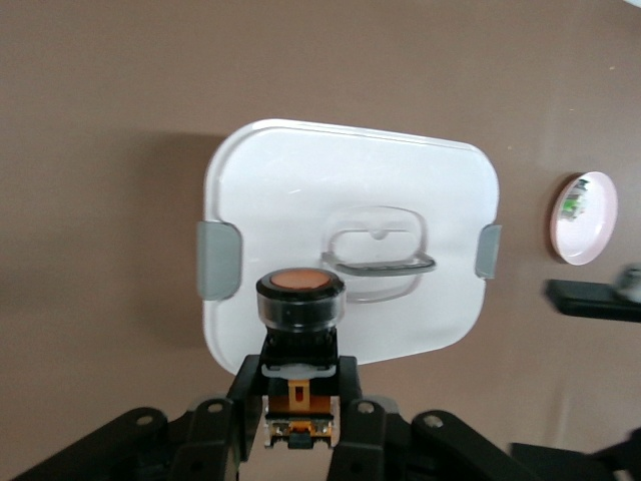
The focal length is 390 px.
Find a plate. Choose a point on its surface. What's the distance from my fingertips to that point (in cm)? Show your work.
Where the fingertips would meet: at (299, 391), depth: about 16.4 cm
Plate: at (584, 214), depth: about 74.8 cm
Ahead = object depth - fingertip depth = 74.8 - 16.4 = 58.4 cm
Right of the fingertips: about 51.7 cm
Down from the fingertips: about -12.0 cm
Total distance = sqrt(ahead^2 + right^2 + down^2) = sqrt(58.4^2 + 51.7^2 + (-12.0)^2) = 78.9 cm
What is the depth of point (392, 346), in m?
0.42
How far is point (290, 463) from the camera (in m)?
0.58
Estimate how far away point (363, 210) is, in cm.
37.1
